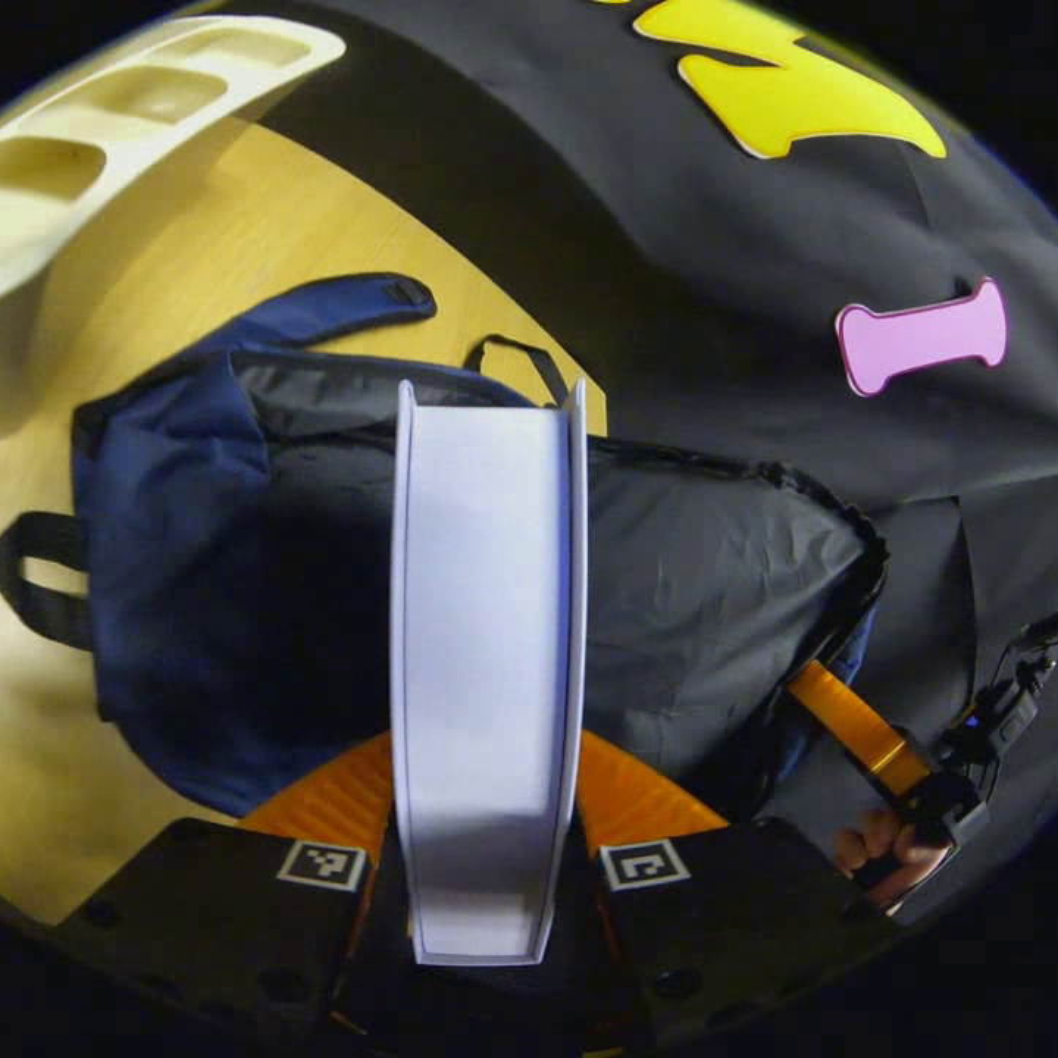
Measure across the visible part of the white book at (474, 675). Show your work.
Actual size ≈ 4.2 cm
Endpoints: (391, 675), (584, 675)
Apparent size = 584 − 391 = 193 px
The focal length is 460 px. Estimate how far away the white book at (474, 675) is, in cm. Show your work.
Depth = focal length × actual size / apparent size = 460 × 4.2 / 193 = 10.0 cm
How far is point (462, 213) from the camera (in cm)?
33.2
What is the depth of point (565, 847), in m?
0.084
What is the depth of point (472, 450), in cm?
10.2
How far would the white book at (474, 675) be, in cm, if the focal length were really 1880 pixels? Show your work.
Depth = focal length × actual size / apparent size = 1880 × 4.2 / 193 = 40.9 cm
